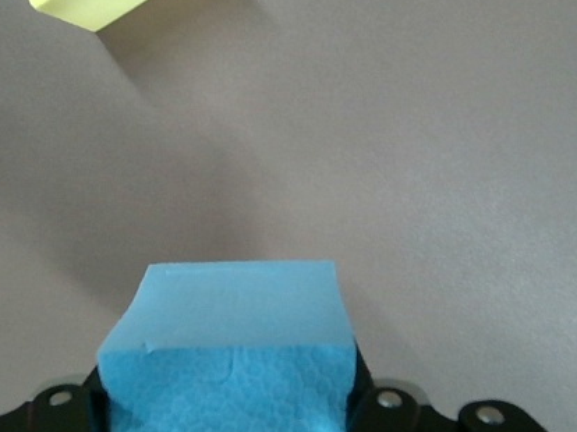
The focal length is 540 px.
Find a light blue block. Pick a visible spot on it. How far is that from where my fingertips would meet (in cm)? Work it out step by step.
Where the fingertips would meet: at (238, 369), depth ≈ 16.4 cm
Light blue block: at (226, 364), depth ≈ 11.9 cm
Ahead = object depth − fingertip depth = 11.9 − 16.4 = -4.5 cm
Right of the fingertips ≈ 0.0 cm
Down from the fingertips ≈ -1.8 cm
Distance = √(ahead² + right² + down²) = √((-4.5)² + 0.0² + (-1.8)²) = 4.8 cm
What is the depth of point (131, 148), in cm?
22.7
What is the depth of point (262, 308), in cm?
13.9
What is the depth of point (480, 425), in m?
0.105
